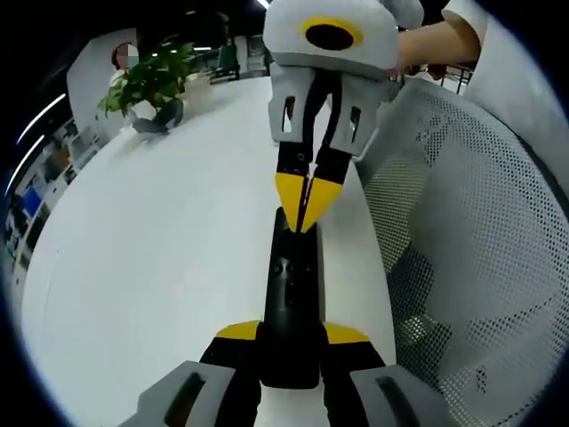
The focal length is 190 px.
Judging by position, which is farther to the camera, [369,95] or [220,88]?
[220,88]

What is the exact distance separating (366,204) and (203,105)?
0.56m

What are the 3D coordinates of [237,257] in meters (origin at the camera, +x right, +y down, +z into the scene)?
(-0.050, 0.026, 0.163)

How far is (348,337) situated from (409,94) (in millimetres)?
265

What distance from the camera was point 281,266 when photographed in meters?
0.14

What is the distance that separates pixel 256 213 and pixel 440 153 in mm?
212

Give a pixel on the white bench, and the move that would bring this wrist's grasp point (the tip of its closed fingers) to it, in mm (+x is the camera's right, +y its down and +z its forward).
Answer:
(160, 231), offset (-155, -47, 57)

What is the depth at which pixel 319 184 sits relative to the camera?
13.5 centimetres

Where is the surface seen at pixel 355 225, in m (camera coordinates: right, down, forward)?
(0.062, -0.003, 0.183)

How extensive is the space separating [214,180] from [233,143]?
10.9cm

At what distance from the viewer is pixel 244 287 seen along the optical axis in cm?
14.5

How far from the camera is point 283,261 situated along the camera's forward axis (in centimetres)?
14.5

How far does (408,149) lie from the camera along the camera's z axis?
18.3cm

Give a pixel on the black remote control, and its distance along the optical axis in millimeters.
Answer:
(293, 294), 124 millimeters

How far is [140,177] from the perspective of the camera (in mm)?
261

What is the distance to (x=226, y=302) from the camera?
137 mm

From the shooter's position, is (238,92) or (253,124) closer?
(253,124)

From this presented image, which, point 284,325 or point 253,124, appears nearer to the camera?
point 284,325

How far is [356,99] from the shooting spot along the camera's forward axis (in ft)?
0.34
